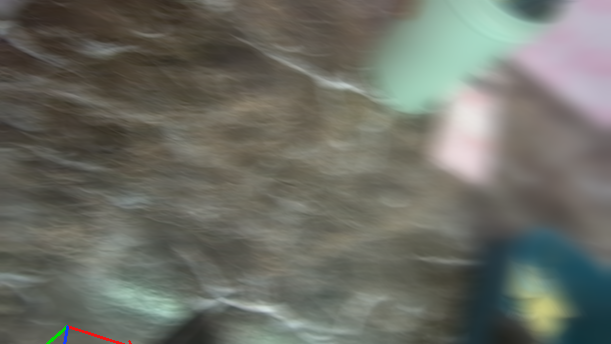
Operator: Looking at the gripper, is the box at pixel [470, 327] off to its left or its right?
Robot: right
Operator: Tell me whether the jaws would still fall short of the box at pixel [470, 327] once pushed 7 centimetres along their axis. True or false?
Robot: true
